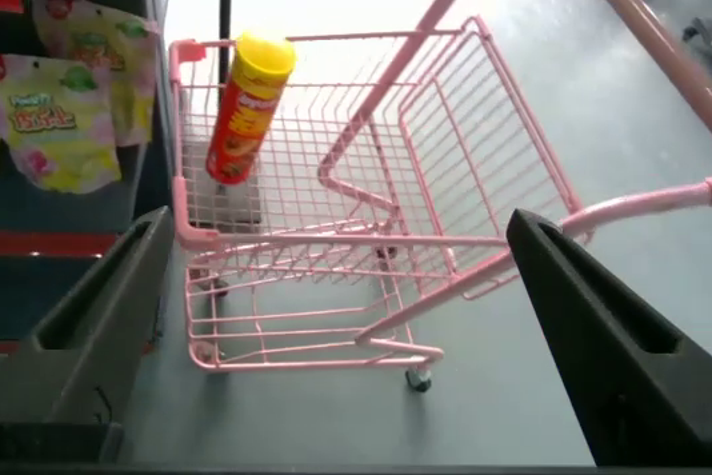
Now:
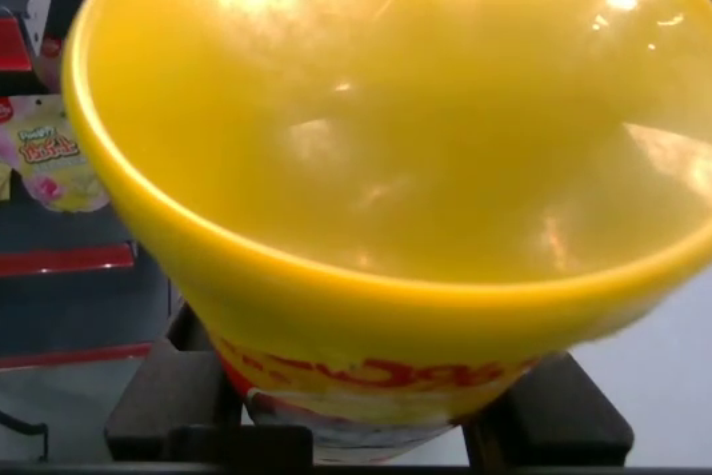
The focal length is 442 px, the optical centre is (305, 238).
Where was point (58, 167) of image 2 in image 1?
[50, 140]
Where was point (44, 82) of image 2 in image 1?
[45, 43]
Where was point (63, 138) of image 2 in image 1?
[59, 108]
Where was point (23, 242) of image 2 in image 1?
[2, 219]
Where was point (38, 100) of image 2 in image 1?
[35, 63]
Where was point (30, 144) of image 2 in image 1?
[21, 111]
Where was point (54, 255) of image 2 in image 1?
[35, 238]
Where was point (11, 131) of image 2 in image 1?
[1, 94]
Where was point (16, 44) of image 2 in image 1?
out of view
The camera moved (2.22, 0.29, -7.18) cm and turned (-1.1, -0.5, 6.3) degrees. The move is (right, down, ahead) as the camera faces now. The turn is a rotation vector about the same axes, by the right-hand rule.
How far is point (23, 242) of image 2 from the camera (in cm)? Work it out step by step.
In image 1: (2, 219)
Lens distortion: small
Corrected for the turn = (2, 219) rotated by (1.1, 0.5, -6.3) degrees = (7, 244)
Parallax in x = 7 - 23 = -16 px
Pixels from centre = 7 - 305 = -298 px
Depth = (focal length * move right - pixels from centre * move ahead) / parallax = (442 * 2.22 - (-298) * (-7.18)) / (-16) = (981.24 - 2139.64) / (-16) = -1158.4 / (-16) = 72.4 cm
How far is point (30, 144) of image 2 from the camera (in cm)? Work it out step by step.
In image 1: (21, 111)
Lens distortion: small
Corrected for the turn = (21, 111) rotated by (1.1, 0.5, -6.3) degrees = (12, 134)
Parallax in x = 12 - 30 = -18 px
Pixels from centre = 12 - 305 = -293 px
Depth = (focal length * move right - pixels from centre * move ahead) / parallax = (442 * 2.22 - (-293) * (-7.18)) / (-18) = (981.24 - 2103.74) / (-18) = -1122.5 / (-18) = 62.4 cm
